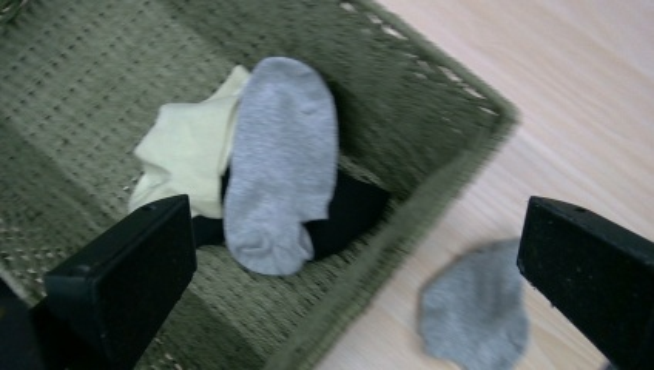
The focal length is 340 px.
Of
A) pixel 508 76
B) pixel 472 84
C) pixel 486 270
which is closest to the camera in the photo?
pixel 472 84

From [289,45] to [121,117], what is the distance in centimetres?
15.8

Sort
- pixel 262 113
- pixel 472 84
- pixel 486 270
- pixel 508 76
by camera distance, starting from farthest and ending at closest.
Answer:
pixel 508 76
pixel 486 270
pixel 262 113
pixel 472 84

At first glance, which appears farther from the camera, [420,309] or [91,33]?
[91,33]

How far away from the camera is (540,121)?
27.6cm

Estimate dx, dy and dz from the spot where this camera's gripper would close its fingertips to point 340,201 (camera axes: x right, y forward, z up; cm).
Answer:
(0.1, 13.1, -0.5)

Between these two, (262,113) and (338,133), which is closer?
(262,113)

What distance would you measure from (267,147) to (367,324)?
159mm

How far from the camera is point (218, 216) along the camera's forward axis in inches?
9.68

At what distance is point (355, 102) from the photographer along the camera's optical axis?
0.280 meters

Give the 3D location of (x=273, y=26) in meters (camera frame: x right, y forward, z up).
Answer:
(-0.044, 0.277, 0.131)

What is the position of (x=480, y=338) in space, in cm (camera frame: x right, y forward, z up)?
(12.0, 26.0, -12.0)

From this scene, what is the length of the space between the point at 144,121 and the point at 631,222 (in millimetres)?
409

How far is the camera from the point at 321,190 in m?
0.241

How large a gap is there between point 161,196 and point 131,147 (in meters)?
0.070

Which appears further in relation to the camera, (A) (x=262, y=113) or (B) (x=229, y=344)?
(B) (x=229, y=344)

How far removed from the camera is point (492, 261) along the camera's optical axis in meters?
0.256

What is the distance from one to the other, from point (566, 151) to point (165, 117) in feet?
1.064

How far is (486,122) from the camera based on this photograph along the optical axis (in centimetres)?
17.3

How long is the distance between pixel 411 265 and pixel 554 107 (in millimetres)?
178

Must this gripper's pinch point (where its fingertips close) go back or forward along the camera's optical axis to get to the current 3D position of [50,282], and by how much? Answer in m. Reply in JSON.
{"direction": "back", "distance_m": 0.059}

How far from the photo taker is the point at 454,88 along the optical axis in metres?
0.172

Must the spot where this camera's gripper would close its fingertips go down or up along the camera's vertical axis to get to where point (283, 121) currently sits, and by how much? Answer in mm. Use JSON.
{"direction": "up", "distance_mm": 51}

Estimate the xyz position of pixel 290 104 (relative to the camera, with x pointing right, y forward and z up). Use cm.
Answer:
(-2.6, 24.3, 5.8)

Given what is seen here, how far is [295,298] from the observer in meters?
0.265

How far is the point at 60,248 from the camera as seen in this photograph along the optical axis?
26.4cm

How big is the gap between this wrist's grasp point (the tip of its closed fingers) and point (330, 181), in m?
0.129
